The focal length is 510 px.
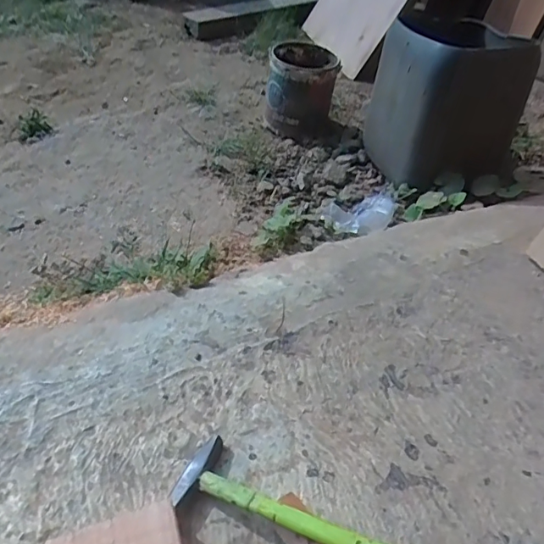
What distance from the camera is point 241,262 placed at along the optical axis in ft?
3.167

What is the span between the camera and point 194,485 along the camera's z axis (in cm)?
54.8

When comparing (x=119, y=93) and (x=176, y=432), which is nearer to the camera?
(x=176, y=432)

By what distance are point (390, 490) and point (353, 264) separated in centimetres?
36.3

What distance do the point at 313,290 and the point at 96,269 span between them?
0.419 metres

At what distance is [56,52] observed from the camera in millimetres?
1763

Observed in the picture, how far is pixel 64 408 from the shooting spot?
0.624 meters

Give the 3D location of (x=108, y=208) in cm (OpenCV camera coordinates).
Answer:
(-34.5, -13.4, 108.4)

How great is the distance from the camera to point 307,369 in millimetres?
676

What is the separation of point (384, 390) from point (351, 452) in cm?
10.1

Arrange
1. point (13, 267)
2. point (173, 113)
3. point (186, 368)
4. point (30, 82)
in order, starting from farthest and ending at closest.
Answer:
point (30, 82) > point (173, 113) > point (13, 267) > point (186, 368)

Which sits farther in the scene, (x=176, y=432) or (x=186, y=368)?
(x=186, y=368)

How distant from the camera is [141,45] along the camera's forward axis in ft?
5.753

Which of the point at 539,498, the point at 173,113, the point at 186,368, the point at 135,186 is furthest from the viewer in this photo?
the point at 173,113

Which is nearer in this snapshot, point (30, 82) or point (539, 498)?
point (539, 498)

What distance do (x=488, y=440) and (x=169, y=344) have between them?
0.422m

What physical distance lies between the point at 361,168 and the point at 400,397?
73.4 centimetres

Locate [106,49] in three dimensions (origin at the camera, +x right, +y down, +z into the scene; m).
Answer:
(-0.570, -0.765, 1.762)

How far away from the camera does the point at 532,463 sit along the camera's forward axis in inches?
23.49

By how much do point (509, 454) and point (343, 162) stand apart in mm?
825

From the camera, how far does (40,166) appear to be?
3.893 feet

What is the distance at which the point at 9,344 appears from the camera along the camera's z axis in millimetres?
765

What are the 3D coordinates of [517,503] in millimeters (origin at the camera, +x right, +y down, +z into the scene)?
(270, 255, 564)
